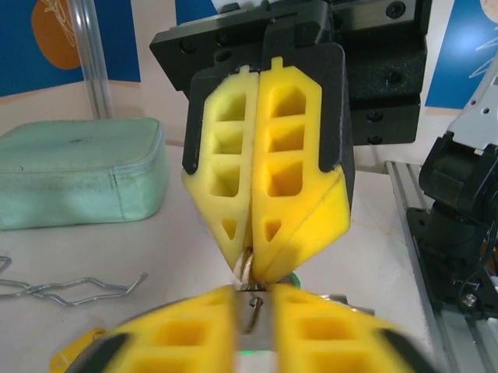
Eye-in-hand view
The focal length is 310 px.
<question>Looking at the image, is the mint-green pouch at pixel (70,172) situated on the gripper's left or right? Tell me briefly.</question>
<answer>Left, I think.</answer>
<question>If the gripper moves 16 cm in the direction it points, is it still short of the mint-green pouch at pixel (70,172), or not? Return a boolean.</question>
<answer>true</answer>
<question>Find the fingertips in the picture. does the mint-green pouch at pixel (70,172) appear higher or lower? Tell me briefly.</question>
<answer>The mint-green pouch at pixel (70,172) is higher in the picture.</answer>
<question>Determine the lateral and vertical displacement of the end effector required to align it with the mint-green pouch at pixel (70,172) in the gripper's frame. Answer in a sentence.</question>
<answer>It's 24.0 cm to the left and 8.6 cm down.</answer>
